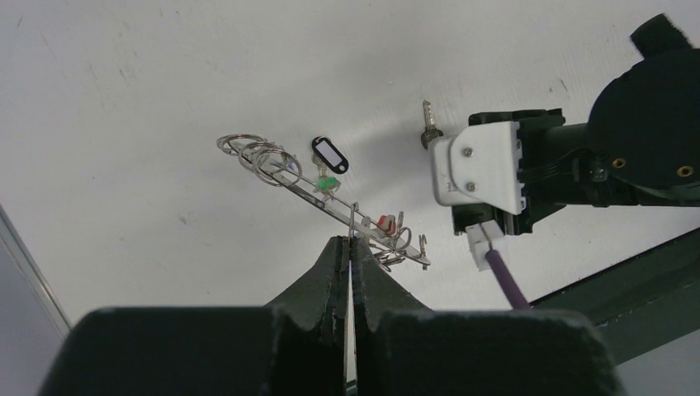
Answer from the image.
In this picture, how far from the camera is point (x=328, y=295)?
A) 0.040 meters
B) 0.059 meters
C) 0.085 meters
C
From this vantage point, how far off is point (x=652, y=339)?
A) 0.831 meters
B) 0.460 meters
B
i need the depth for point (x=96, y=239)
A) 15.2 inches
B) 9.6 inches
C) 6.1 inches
A
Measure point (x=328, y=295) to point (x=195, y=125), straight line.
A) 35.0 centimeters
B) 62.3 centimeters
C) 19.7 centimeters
A
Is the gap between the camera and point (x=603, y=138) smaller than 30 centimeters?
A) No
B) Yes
B
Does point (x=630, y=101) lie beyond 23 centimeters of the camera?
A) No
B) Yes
A
